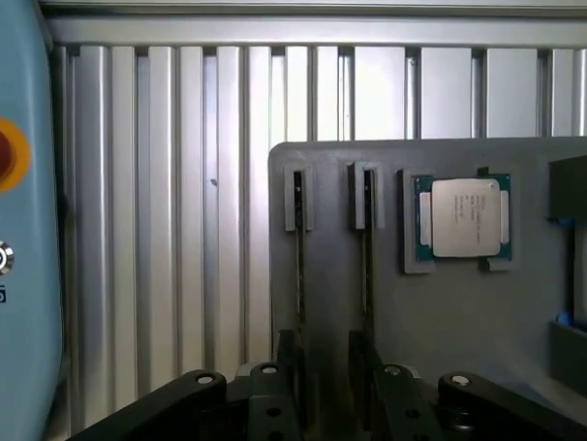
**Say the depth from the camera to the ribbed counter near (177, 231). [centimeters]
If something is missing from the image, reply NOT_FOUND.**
about 22.8 cm

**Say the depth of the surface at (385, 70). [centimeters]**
about 22.7 cm

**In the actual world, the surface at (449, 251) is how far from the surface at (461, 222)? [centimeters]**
about 1.7 cm

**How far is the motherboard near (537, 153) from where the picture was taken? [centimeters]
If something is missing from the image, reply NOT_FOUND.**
NOT_FOUND

